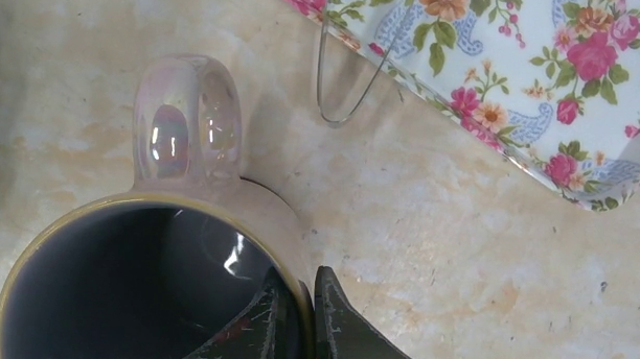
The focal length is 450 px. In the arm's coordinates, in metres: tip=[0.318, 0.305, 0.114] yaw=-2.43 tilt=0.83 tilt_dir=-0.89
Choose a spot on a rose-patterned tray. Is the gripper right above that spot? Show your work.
Rose-patterned tray: pixel (567, 53)
Spot straight below the gripper: (303, 244)
Offset right in the picture ≈ 0.139 m
Offset up in the picture ≈ 0.101 m
Picture right, in the arm's axes = (cos(yaw), sin(yaw)) = (cos(-2.43), sin(-2.43)) = (-0.757, -0.653)
Picture up, in the arm's axes = (-sin(yaw), cos(yaw)) = (0.653, -0.757)
Move = offset right × picture right + offset up × picture up = 0.139 × (-0.757, -0.653) + 0.101 × (0.653, -0.757) = (-0.039, -0.167) m
Target = tip + move = (0.318, 0.305) + (-0.039, -0.167) = (0.279, 0.138) m
Length of the move = √((-0.039)² + (-0.167)²) = 0.171 m
Lined up (within 0.02 m)? 0.171 ≥ 0.02, so no
